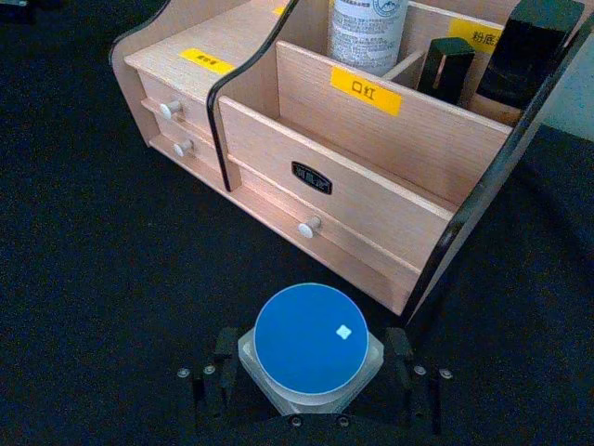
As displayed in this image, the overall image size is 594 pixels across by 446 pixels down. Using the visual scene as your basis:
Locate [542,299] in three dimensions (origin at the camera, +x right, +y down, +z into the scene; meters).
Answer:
(0.160, 0.050, 0.235)

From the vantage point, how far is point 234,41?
29.4 centimetres

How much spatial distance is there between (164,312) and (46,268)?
10.0cm

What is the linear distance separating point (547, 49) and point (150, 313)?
0.860ft

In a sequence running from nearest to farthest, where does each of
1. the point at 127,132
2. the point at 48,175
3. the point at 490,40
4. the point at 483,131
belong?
1. the point at 483,131
2. the point at 490,40
3. the point at 48,175
4. the point at 127,132

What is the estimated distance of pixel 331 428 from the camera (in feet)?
0.330

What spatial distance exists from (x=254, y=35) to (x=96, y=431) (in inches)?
11.73

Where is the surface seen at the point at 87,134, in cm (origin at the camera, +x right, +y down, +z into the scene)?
(-20.4, -8.8, 35.7)

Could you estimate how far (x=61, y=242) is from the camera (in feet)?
0.902

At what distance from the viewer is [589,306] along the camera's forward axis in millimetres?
231

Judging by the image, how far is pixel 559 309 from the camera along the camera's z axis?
0.754 ft

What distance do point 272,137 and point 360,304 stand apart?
0.399 feet

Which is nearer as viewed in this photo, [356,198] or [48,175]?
[356,198]

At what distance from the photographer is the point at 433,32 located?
23.2 cm

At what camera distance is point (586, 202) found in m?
0.283

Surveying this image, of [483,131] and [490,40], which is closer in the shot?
[483,131]

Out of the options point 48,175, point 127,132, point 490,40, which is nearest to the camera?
point 490,40

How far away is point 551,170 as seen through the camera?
306 millimetres

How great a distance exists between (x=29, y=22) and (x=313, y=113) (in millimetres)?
251

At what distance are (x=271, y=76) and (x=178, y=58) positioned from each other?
79mm

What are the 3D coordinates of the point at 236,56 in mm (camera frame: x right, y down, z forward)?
(-45, -128, 279)

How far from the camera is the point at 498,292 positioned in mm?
239

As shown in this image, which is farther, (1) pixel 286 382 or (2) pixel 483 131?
(2) pixel 483 131
